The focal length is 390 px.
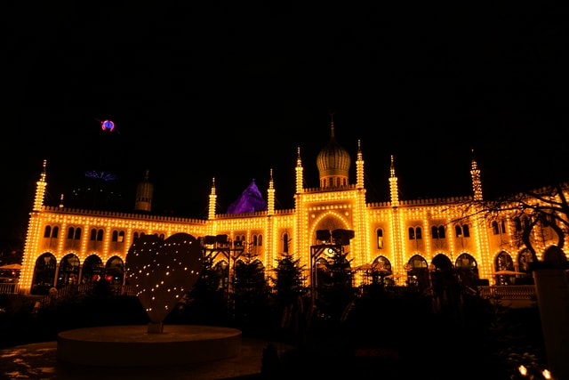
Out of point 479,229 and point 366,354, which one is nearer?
point 366,354

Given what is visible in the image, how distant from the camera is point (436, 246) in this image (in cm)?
3478

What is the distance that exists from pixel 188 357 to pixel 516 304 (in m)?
19.1

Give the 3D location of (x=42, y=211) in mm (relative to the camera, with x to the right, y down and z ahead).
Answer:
(-23503, 2070, 37531)

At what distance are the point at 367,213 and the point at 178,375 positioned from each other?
30774 millimetres

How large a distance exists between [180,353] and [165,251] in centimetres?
316

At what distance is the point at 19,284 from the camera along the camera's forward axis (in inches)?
1379

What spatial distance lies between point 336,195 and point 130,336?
98.2 feet

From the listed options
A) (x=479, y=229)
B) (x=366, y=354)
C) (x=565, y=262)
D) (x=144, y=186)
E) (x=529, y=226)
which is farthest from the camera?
(x=144, y=186)

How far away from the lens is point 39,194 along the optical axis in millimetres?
38156

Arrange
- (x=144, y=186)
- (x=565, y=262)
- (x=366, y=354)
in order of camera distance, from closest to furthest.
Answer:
(x=565, y=262)
(x=366, y=354)
(x=144, y=186)

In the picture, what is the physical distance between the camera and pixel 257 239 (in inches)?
1636

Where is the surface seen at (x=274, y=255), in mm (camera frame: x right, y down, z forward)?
(-1050, 6754, 39719)

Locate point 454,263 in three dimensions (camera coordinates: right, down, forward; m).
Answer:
(14.83, 6.43, 33.69)

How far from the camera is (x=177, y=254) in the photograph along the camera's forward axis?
37.4 ft

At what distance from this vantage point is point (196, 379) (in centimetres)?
793

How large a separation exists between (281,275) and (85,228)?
26.8 metres

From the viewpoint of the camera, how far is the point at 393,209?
36406 mm

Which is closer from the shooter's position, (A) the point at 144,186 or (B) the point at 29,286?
(B) the point at 29,286

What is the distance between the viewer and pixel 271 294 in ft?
66.7

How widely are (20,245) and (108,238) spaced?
15414 mm

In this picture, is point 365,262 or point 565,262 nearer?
point 565,262

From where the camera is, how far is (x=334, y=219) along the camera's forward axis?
37875mm
